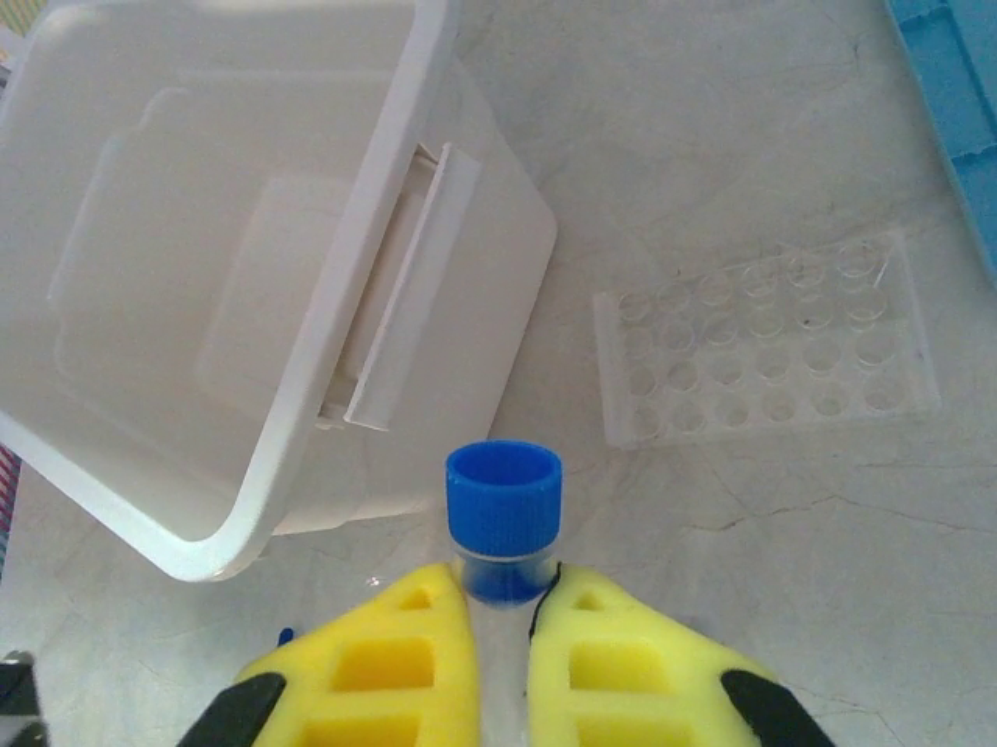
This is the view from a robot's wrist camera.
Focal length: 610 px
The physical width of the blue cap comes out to 1.4 cm.
